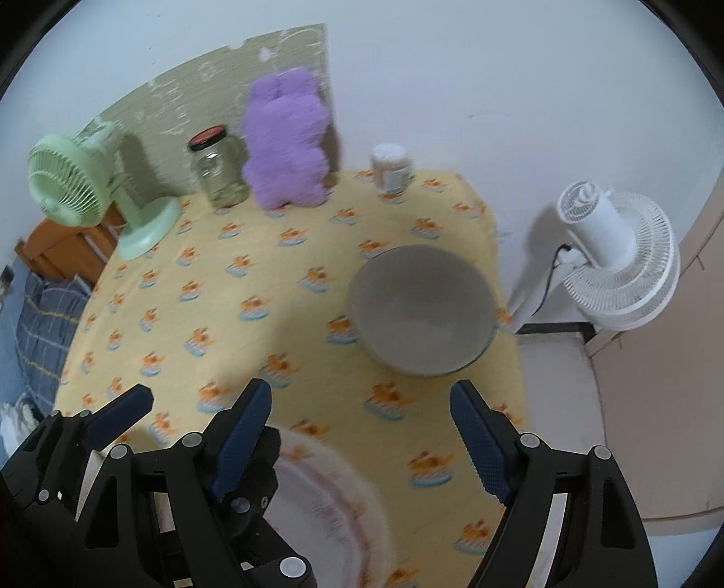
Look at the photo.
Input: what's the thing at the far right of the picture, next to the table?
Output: It's a white electric fan.
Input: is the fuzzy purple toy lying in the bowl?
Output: No, it's at the back of the table against the wall.
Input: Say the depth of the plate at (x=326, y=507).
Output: 16.5 cm.
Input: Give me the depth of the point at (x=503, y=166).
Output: Estimated at 42.9 cm.
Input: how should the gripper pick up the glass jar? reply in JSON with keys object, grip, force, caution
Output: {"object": "glass jar", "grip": "around the body, from the sides", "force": "gentle but firm", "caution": "glass can slip or break, so lift slowly and keep it upright"}
